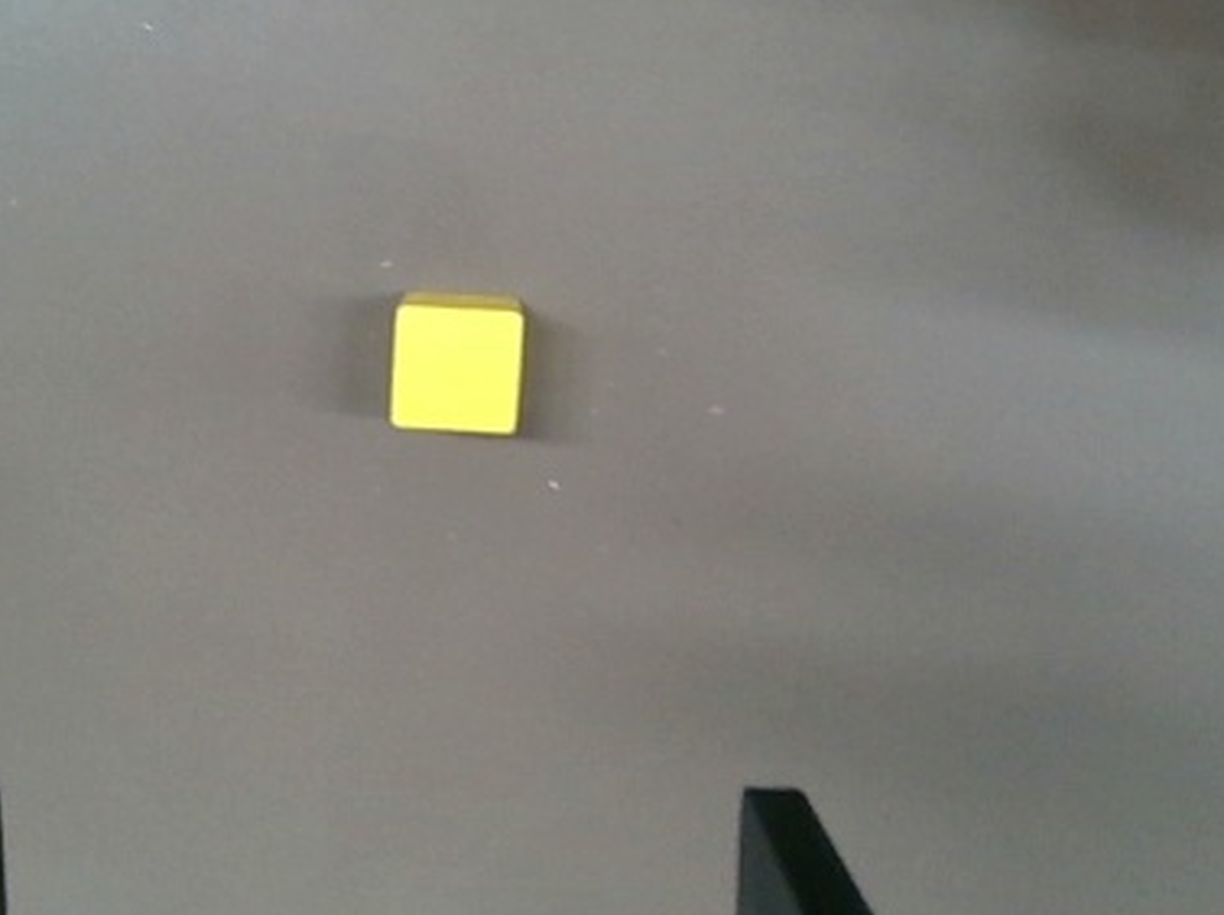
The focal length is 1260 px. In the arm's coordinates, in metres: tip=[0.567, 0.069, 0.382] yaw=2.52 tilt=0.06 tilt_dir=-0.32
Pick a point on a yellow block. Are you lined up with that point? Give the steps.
Yellow block: pixel (452, 342)
Where the gripper would land: (483, 395)
Error right in the image: about -0.012 m
Error up in the image: about 0.021 m
Image right, in the arm's axes = (cos(yaw), sin(yaw)) = (cos(2.52), sin(2.52)) = (-0.813, 0.582)
Image up, in the arm's axes = (-sin(yaw), cos(yaw)) = (-0.582, -0.813)
Move = error right * image right + error up * image up = -0.012 * (-0.813, 0.582) + 0.021 * (-0.582, -0.813) = (-0.002, -0.024) m
Goal = tip + move = (0.567, 0.069) + (-0.002, -0.024) = (0.565, 0.045) m
Distance to move = sqrt((-0.002)^2 + (-0.024)^2) = 0.024 m
Lined up (within 0.02 m)? 0.024 >= 0.02, so no
